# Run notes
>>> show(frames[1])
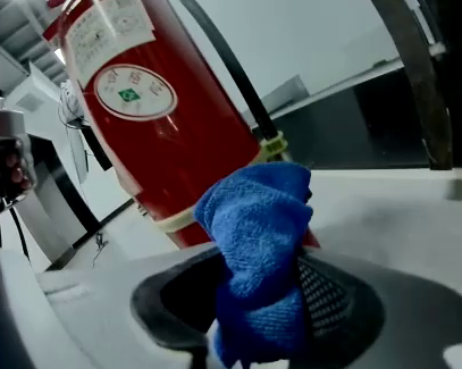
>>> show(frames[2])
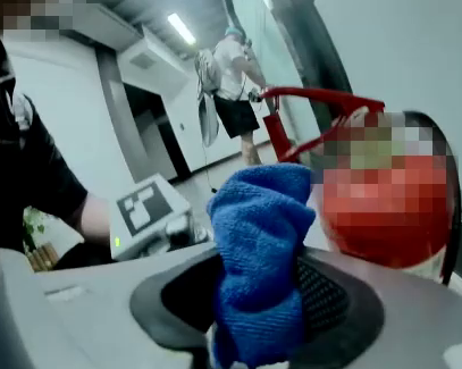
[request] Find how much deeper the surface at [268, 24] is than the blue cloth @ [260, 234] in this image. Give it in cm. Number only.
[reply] 83.8
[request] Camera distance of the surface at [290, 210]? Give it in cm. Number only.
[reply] 9.4
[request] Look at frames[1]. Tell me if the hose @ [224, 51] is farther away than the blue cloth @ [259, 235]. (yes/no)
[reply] yes
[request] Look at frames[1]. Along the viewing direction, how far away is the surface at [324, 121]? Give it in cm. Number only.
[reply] 28.4
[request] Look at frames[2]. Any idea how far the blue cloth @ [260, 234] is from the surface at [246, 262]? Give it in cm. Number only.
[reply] 1.7
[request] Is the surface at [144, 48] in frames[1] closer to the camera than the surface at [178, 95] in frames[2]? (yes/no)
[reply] yes
